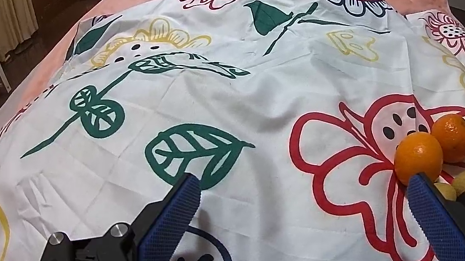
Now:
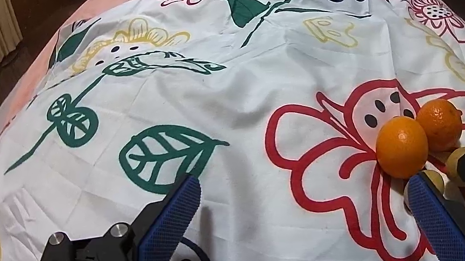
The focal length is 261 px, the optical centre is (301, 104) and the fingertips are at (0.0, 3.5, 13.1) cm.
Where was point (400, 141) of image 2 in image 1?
[418, 154]
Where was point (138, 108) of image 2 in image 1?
[167, 105]
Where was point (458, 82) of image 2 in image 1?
out of view
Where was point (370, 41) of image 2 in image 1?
[389, 56]
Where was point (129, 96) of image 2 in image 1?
[157, 93]
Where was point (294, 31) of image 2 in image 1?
[318, 42]
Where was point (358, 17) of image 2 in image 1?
[378, 33]
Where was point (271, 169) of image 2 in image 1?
[295, 172]
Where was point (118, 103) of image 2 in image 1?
[146, 99]
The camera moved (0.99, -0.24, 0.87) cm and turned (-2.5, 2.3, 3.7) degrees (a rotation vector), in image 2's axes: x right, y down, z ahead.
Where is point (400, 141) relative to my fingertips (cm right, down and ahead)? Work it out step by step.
In image 1: (418, 154)
Lens distortion: too large to triangulate
Estimated depth ≈ 16.3 cm
Right of the camera ≈ 6.6 cm
Down from the camera ≈ 2.5 cm
From the fingertips = (right, down, depth) - fingertips = (6.6, 2.5, 16.3) - (0.0, 3.5, 13.1) = (6.6, -1.0, 3.2) cm
Between the fingers? no
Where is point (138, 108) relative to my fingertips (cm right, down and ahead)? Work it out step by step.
In image 1: (167, 105)
Lens distortion: too large to triangulate
Estimated depth ≈ 14.8 cm
Right of the camera ≈ -10.8 cm
Down from the camera ≈ 0.3 cm
From the fingertips = (right, down, depth) - fingertips = (-10.8, 0.3, 14.8) - (0.0, 3.5, 13.1) = (-10.8, -3.2, 1.7) cm
Between the fingers? no
